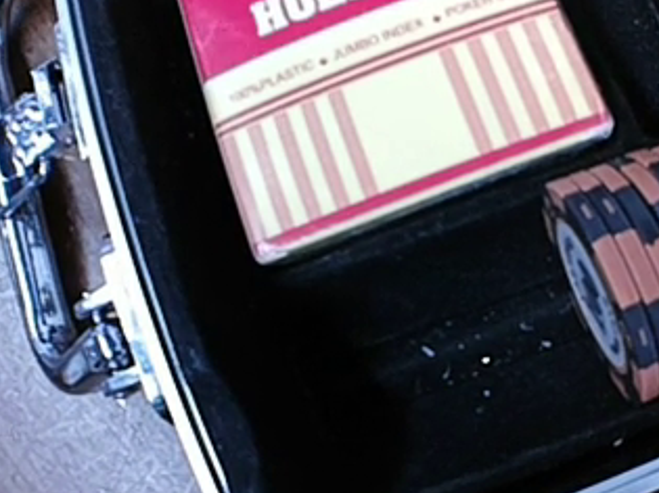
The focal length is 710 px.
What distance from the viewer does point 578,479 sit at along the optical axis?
0.334ft

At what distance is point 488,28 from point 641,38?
3.9 cm

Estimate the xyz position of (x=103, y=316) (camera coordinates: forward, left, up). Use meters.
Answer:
(0.124, 0.041, -0.012)

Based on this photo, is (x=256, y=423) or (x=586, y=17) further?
(x=586, y=17)

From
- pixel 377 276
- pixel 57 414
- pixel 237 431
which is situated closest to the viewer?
pixel 237 431

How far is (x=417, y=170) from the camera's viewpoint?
0.12 metres

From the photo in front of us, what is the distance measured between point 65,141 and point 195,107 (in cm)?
2.6

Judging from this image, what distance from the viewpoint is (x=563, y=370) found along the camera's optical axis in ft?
0.40

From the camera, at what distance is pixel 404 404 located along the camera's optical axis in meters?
0.13

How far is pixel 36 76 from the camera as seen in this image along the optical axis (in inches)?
5.01

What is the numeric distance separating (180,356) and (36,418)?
2.67 inches

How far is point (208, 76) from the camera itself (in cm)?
12.6

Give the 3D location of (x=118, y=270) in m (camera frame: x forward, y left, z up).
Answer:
(0.117, 0.036, -0.004)

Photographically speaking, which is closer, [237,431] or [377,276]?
[237,431]

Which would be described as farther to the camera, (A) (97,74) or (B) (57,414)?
(B) (57,414)

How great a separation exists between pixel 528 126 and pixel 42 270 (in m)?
0.10

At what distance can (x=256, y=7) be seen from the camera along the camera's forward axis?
0.13 meters

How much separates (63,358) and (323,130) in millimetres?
69

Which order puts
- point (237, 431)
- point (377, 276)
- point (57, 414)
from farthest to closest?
point (57, 414) → point (377, 276) → point (237, 431)

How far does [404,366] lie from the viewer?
0.436ft

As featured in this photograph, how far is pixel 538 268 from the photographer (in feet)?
0.42

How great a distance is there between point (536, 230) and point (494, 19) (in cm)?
3.9

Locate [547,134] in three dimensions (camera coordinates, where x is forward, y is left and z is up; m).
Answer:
(0.113, -0.036, 0.019)
